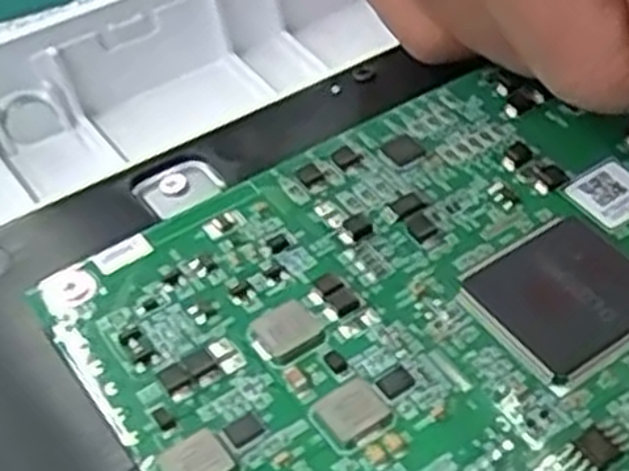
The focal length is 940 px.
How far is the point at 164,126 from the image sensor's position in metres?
0.180

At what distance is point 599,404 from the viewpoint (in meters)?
0.106

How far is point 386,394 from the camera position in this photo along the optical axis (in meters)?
0.112

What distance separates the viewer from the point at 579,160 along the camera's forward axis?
136mm

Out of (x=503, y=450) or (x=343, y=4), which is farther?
(x=343, y=4)

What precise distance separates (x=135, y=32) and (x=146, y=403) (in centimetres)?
7.5

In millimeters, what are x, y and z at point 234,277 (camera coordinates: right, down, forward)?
(-10, 6, 127)

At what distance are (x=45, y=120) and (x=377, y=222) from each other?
65 millimetres

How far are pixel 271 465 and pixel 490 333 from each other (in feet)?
0.102

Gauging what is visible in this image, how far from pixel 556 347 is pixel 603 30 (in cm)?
4.0

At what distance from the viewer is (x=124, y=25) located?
16.6 cm

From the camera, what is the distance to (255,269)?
0.128 metres

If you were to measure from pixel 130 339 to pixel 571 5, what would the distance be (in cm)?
6.8

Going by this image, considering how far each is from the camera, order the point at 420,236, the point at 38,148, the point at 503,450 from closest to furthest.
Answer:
1. the point at 503,450
2. the point at 420,236
3. the point at 38,148

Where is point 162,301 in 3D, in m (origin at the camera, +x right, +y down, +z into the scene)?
(-0.019, 0.009, 0.126)

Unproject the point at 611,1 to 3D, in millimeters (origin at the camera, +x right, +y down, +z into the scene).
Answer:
(37, -29, 116)

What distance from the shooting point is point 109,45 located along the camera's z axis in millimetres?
167

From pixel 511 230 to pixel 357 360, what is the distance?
0.030 m

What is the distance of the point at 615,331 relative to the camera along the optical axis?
11.2 centimetres

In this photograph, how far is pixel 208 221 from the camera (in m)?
0.135

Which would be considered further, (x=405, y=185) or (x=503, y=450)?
(x=405, y=185)

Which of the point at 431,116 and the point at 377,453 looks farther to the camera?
the point at 431,116

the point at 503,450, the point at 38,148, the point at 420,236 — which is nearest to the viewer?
the point at 503,450
